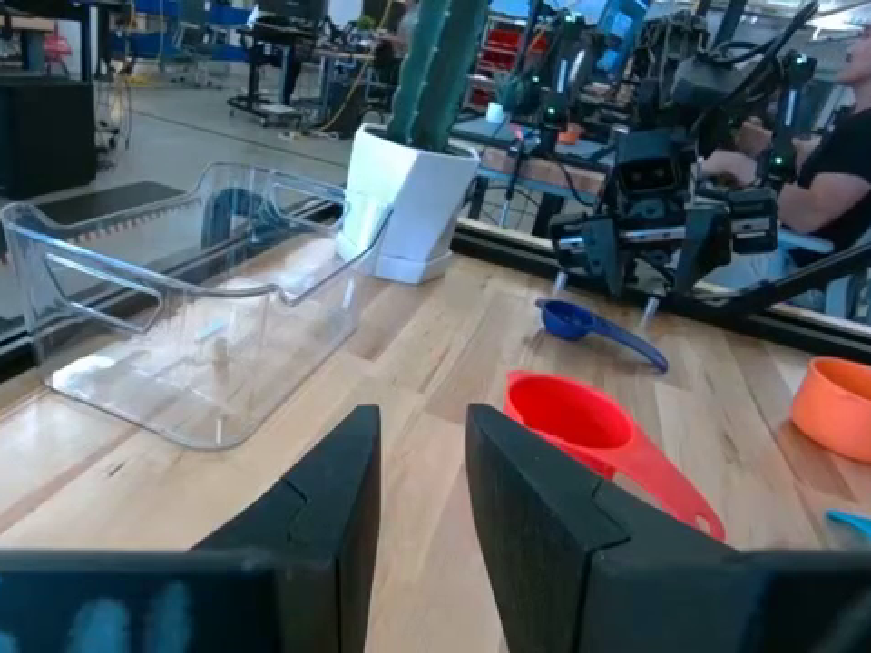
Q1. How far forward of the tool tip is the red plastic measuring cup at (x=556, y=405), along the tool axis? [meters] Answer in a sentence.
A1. For the fingertips to be even with the red plastic measuring cup at (x=556, y=405), the arm must advance 0.254 m.

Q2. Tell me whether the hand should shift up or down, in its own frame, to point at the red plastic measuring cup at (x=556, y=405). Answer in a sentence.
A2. To aim directly at the red plastic measuring cup at (x=556, y=405), the end effector must shift, in its own frame, down.

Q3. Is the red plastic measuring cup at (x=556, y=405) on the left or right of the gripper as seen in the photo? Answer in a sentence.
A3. The red plastic measuring cup at (x=556, y=405) is positioned to the gripper's right.

